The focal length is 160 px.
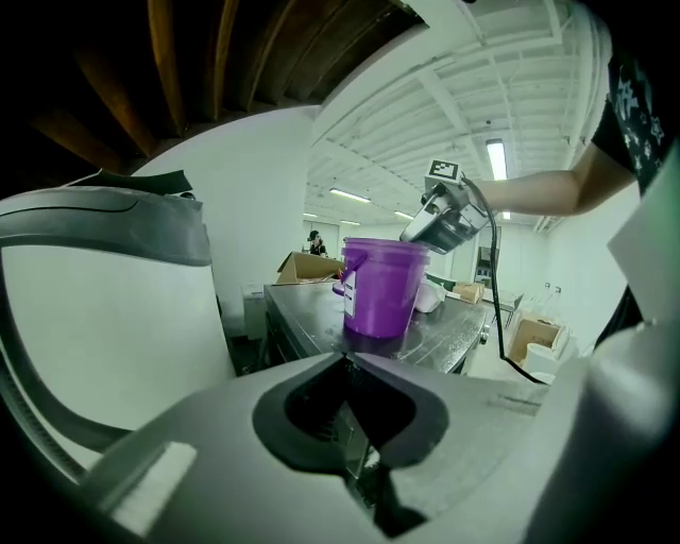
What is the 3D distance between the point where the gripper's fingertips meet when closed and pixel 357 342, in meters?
0.148

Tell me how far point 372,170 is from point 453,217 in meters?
3.164

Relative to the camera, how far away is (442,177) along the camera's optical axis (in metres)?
0.235

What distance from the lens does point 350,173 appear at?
9.733 ft

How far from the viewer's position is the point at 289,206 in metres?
1.462

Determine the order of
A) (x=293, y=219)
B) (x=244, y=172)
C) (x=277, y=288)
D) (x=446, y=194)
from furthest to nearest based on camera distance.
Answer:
(x=293, y=219), (x=244, y=172), (x=277, y=288), (x=446, y=194)

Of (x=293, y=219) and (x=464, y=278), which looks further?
(x=464, y=278)

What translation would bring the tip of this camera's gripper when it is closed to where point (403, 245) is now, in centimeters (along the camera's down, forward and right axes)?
(-9.4, 11.6, 8.2)

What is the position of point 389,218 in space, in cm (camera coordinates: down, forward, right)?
(-186.8, 514.3, 161.0)

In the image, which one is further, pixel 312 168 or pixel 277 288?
pixel 312 168

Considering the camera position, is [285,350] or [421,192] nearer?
[285,350]

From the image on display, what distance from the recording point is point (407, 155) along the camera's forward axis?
2108 millimetres

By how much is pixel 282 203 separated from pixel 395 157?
2096 mm

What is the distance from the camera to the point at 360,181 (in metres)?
3.254

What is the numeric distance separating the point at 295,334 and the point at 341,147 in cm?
274.7

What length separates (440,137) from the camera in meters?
1.492

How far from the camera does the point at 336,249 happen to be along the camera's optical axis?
5477 mm

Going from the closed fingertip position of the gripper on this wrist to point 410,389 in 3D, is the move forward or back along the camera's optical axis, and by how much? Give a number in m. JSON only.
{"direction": "back", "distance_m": 0.055}

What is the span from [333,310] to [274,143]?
1598 millimetres

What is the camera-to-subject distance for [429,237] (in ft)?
0.897

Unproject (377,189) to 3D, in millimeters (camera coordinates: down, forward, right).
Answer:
(-2067, 3634, 884)

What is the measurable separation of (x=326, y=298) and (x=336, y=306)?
0.071 m

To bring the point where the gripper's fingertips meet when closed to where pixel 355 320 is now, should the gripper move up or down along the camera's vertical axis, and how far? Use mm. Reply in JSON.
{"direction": "down", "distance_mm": 30}

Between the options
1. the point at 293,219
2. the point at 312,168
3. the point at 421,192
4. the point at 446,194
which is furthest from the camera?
the point at 421,192

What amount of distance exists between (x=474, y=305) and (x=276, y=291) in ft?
2.171

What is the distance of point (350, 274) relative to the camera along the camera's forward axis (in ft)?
0.884

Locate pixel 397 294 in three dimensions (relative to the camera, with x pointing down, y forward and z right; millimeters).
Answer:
(34, 247, 90)
